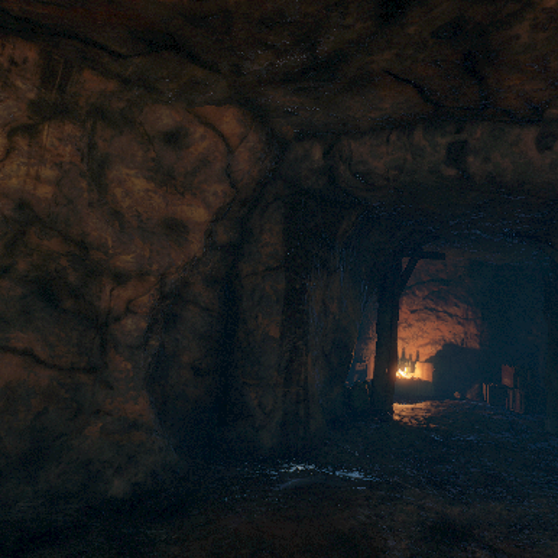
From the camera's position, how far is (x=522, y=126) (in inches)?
238

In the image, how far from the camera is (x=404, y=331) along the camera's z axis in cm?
1617

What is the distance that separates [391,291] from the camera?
38.0 feet

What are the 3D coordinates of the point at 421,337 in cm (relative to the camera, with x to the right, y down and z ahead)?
(512, 207, 1604)

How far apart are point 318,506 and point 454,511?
5.65ft

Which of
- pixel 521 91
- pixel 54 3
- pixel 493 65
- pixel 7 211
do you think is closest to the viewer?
pixel 54 3

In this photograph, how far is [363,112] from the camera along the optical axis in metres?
6.35

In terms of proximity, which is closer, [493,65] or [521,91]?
[493,65]

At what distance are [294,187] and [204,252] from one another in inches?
74.2

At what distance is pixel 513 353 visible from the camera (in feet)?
48.0

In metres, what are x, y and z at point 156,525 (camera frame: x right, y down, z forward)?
(-1.21, 2.51, 4.98)

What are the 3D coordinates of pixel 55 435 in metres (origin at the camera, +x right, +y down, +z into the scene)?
(-2.64, 1.87, 5.96)

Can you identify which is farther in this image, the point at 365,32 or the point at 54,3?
the point at 365,32

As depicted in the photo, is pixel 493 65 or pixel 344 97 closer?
pixel 493 65

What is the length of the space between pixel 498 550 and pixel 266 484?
8.83 feet

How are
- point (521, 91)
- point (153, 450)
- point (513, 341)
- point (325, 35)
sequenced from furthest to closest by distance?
1. point (513, 341)
2. point (153, 450)
3. point (521, 91)
4. point (325, 35)

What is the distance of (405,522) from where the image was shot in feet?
16.9

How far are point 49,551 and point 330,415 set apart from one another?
284 inches

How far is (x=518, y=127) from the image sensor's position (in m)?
6.09

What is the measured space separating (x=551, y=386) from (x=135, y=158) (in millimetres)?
10486

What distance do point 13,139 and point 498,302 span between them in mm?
14179

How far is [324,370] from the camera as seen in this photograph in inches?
388

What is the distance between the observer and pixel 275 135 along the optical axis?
7.46 metres
